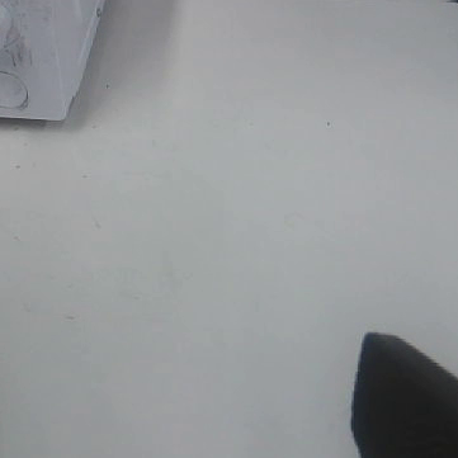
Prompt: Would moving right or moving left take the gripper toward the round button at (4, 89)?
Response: left

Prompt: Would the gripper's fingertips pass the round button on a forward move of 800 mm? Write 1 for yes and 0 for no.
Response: 1

